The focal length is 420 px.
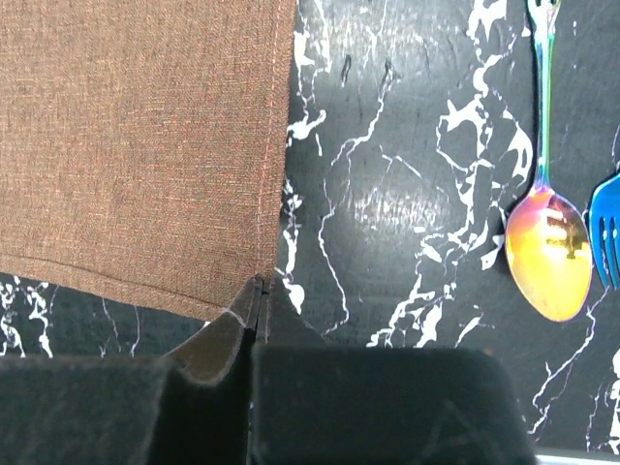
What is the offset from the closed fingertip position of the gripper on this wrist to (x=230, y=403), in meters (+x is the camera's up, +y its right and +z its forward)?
(-0.002, 0.007, -0.097)

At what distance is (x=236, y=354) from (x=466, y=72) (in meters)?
0.194

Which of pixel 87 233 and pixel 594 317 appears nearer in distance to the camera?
pixel 87 233

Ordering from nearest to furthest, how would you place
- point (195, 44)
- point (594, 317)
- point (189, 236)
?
point (195, 44) → point (189, 236) → point (594, 317)

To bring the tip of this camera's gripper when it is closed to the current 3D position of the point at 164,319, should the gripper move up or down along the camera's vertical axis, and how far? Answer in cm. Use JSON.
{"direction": "down", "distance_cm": 3.6}

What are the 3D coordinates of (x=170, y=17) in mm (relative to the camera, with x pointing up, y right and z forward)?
(105, -68, 202)

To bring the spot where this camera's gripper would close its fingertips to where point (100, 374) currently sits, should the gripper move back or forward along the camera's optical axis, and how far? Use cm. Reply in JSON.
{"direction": "back", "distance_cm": 11.7}

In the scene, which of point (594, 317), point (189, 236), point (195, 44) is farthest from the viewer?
point (594, 317)

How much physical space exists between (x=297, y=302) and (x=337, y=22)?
155mm

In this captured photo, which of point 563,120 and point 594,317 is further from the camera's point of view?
point 594,317

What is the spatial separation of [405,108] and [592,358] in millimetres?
196

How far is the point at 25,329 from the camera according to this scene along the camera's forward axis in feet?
0.861

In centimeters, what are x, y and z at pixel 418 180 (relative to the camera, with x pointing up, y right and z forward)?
(2.8, 5.8, 23.2)

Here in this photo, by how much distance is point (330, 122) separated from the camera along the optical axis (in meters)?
0.222

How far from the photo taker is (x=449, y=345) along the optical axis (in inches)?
10.43

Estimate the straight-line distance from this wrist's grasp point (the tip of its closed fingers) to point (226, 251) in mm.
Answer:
91

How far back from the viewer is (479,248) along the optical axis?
24.4 centimetres

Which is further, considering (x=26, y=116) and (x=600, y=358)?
(x=600, y=358)

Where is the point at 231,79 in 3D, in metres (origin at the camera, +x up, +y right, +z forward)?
(0.076, -0.040, 0.209)

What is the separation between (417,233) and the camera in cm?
24.2

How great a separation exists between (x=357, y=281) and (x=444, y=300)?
5.3cm

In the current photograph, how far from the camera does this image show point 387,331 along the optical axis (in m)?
0.262

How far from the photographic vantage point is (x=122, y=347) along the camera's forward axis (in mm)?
266

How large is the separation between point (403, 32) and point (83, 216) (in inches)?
7.73

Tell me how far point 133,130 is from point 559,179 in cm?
22.8

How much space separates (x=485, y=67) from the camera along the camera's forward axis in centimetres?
21.4

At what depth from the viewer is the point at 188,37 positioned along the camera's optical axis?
8.03 inches
